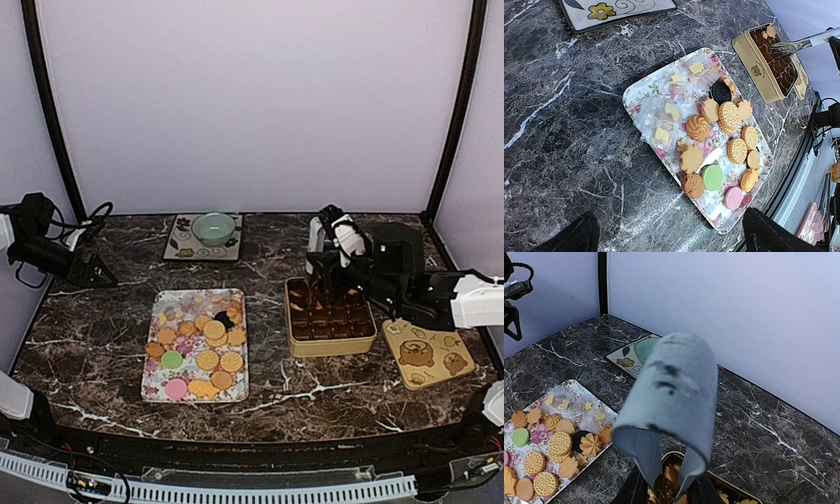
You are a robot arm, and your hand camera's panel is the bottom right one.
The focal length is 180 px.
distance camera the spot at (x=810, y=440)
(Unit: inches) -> 13.8 in from the camera.
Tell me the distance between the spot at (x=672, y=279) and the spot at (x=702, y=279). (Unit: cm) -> Approximately 11.0 cm.
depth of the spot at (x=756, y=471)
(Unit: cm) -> Roughly 29.4 cm from the viewpoint.
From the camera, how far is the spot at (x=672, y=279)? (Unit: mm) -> I'd estimate 523 mm.
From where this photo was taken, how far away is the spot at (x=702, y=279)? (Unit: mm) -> Looks like 466 mm.
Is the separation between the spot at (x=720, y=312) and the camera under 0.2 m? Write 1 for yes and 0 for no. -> 0
